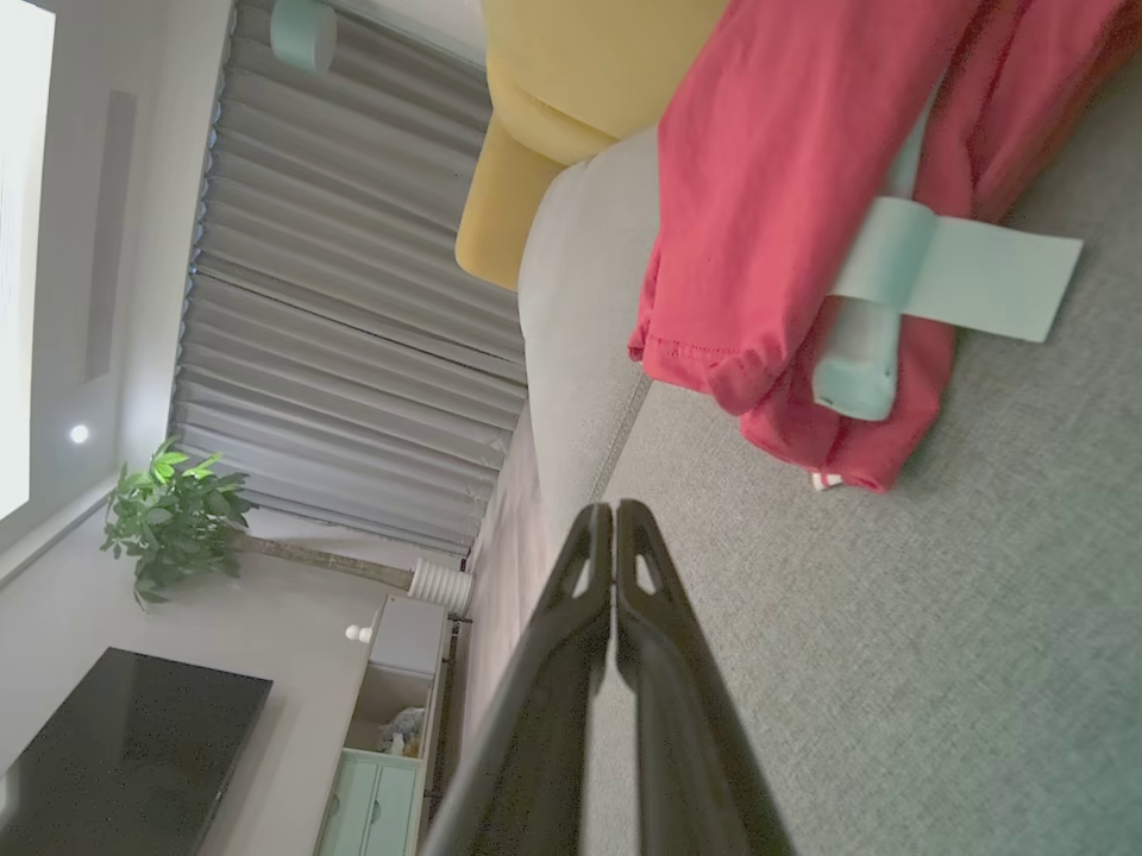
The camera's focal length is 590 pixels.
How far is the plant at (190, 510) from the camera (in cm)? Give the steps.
True size ~ 72.9 cm
Opposite edges: (104, 542), (239, 493)
Apparent size = sqrt((239 - 104)**2 + (542 - 493)**2) = 144 px
Distance = focal length * true size / apparent size = 590 * 72.9 / 144 = 298.7 cm
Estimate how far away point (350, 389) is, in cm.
368.2
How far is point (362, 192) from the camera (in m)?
3.250
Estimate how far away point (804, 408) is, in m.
0.168
